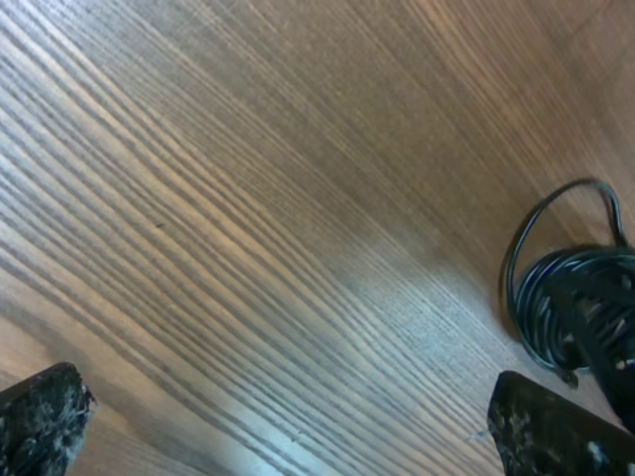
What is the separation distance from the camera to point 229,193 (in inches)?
8.35

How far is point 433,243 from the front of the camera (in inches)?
10.03

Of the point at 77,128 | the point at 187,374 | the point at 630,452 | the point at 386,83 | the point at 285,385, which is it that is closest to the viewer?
the point at 630,452

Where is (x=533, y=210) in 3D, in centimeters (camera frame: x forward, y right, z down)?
(26.7, 13.1, -1.6)

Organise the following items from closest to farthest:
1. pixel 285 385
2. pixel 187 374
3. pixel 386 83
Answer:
pixel 386 83 → pixel 187 374 → pixel 285 385

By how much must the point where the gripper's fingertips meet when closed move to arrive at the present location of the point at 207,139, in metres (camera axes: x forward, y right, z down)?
(0.106, -0.046, -0.081)

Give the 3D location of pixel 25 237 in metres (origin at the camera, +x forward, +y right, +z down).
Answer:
(0.191, -0.136, 0.000)

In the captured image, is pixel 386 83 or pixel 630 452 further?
pixel 386 83

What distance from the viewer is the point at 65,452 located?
0.09 m

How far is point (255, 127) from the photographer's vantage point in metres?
0.21

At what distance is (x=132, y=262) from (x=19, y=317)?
0.203 ft

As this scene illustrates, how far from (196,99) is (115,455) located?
0.676ft

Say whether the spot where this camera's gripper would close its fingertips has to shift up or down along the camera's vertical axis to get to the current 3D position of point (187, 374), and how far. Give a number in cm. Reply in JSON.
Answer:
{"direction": "down", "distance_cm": 4.3}

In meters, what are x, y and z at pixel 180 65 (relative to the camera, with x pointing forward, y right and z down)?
(0.188, -0.061, -0.077)

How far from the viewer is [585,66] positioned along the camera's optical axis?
0.25 metres

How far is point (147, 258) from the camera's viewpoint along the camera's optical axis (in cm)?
21.1

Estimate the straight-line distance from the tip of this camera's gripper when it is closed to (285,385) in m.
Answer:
0.17

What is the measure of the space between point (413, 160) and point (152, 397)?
0.640 feet

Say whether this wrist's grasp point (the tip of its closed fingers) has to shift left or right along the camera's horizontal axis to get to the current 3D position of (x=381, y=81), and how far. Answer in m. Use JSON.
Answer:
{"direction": "right", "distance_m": 0.038}

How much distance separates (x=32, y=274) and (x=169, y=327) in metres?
0.07

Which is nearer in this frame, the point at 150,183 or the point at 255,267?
the point at 150,183

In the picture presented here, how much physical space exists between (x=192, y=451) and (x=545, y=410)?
23.3 cm

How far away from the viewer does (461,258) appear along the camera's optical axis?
0.26m

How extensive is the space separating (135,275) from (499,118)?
21.1 centimetres

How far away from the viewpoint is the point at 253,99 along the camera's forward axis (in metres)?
0.20

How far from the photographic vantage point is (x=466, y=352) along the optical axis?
0.949 feet
